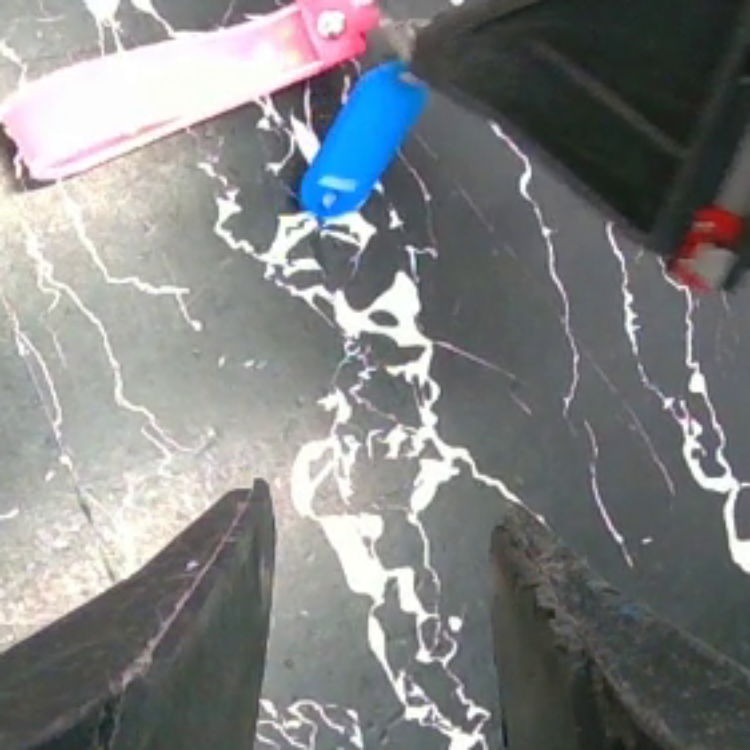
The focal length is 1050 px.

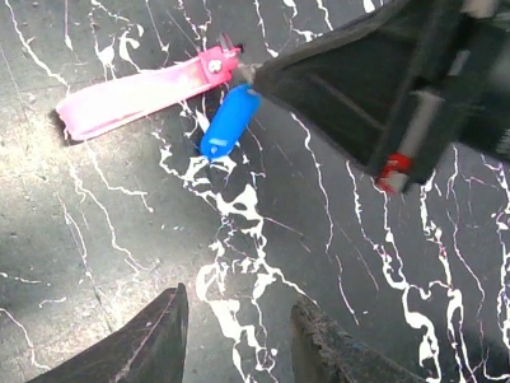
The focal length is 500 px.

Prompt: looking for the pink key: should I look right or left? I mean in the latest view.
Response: left

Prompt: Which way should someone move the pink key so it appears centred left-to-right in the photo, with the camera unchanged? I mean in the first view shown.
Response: right

